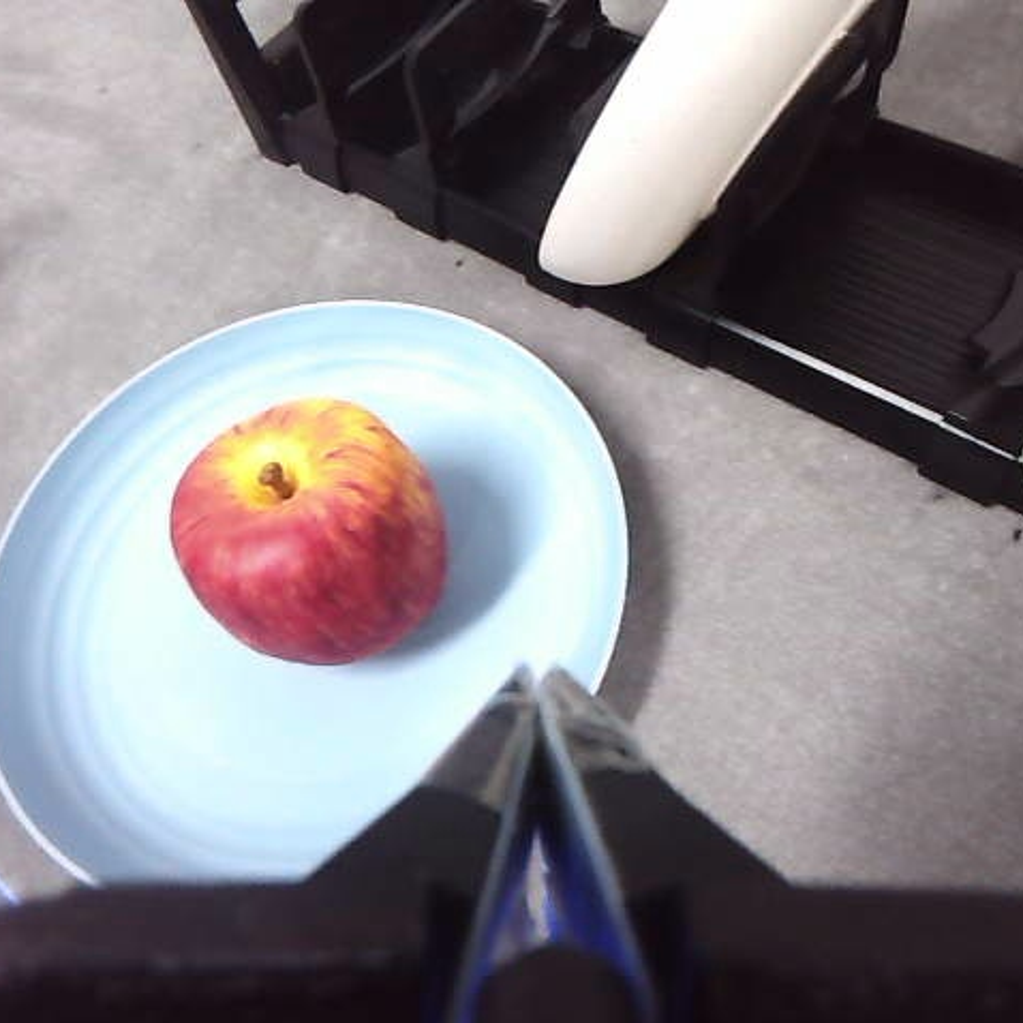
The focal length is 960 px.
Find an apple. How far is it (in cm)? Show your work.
Location: (311, 529)
Endpoints: (251, 416), (371, 655)
Size in the image = √((371 - 251)² + (655 - 416)²) = 267 px
Actual size ≈ 7.4 cm
Distance from the camera = focal length · actual size / size in the image = 960 · 7.4 / 267 = 26.6 cm
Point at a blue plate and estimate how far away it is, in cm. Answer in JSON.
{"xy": [116, 707], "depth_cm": 29.6}
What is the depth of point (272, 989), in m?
0.053
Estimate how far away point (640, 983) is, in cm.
6.9
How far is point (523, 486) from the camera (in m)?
0.313
